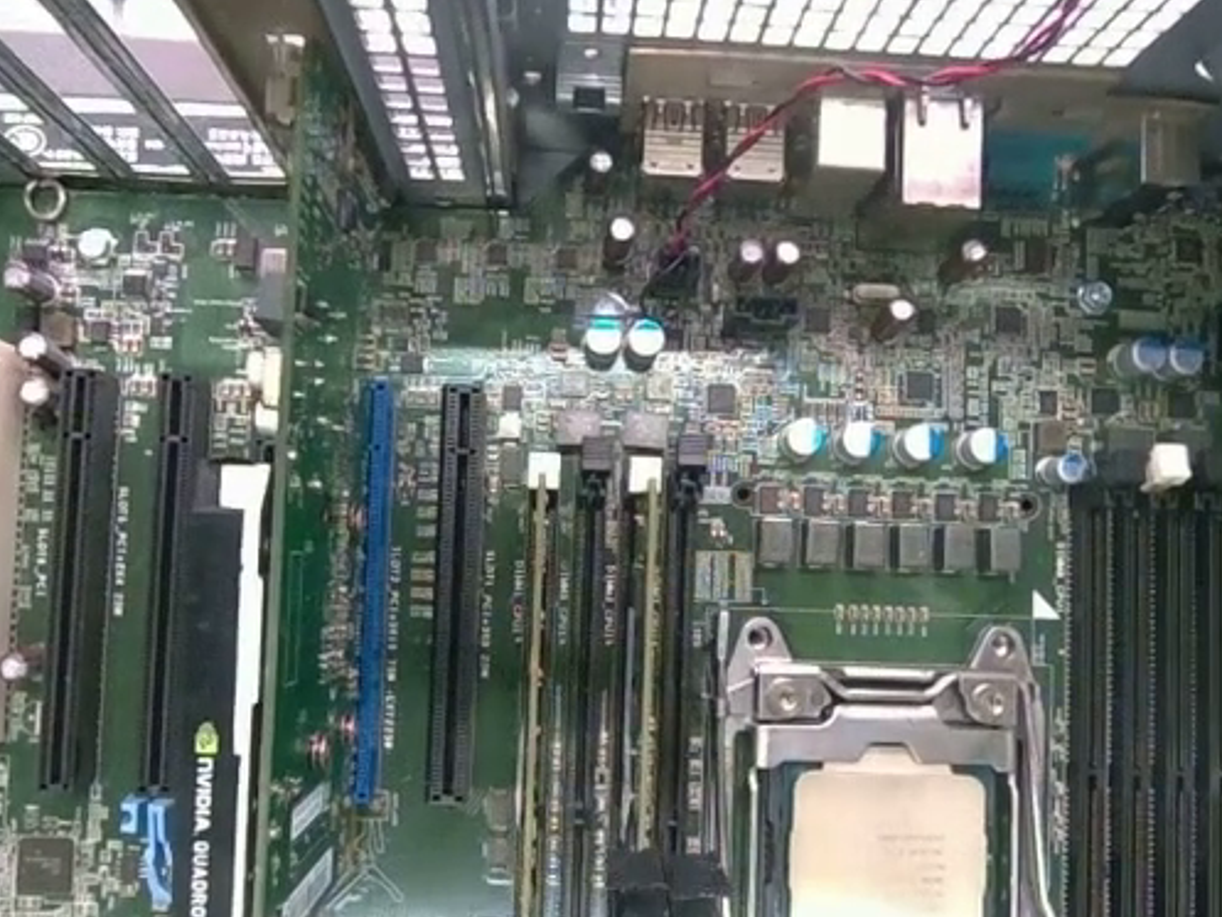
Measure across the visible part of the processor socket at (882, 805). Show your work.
Physical size ≈ 7.2 cm
Endpoints: (721, 805), (1041, 805)
Size in the image = 1041 - 721 = 320 px
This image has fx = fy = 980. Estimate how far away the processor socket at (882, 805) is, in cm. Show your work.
Depth = focal length × physical size / size in the image = 980 × 7.2 / 320 = 22.1 cm
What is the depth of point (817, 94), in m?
0.199
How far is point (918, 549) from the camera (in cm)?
21.7
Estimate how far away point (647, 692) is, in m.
0.213
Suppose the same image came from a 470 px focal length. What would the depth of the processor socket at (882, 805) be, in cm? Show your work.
Depth = focal length × physical size / size in the image = 470 × 7.2 / 320 = 10.6 cm
